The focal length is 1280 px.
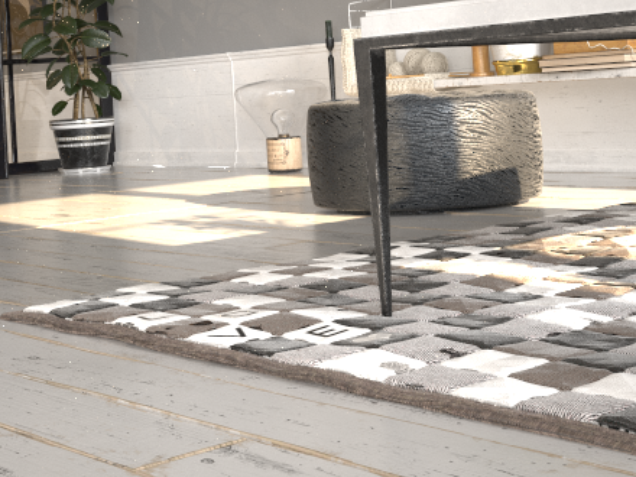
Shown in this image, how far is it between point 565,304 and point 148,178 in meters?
4.23

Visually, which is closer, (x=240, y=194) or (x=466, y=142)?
(x=466, y=142)

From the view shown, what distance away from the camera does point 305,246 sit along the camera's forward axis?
127 inches

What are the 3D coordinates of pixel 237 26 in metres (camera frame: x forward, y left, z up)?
(6.57, 0.41, 1.09)

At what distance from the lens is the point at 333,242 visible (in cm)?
327

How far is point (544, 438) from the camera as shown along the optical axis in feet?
4.75

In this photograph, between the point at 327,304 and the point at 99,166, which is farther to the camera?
the point at 99,166

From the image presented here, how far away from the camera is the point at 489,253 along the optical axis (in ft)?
9.00

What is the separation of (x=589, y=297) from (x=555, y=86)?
3063mm

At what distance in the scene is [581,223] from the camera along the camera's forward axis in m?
3.18

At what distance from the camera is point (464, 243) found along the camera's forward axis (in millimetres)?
2933

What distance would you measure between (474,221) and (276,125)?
2.48 meters

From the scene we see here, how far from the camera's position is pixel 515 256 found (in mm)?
2693

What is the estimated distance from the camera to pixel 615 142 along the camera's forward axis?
195 inches

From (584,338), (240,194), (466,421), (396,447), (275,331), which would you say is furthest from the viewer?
(240,194)

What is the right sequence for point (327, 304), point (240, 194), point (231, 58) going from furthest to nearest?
point (231, 58)
point (240, 194)
point (327, 304)

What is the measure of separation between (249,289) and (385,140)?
50cm

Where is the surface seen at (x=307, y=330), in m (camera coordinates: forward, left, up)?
(2.00, 0.02, -0.14)

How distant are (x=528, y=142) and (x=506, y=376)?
89.4 inches

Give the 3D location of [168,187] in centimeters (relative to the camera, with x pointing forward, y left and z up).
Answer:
(549, 64, 22)

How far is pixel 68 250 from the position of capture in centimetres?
340

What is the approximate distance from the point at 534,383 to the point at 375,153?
55 cm
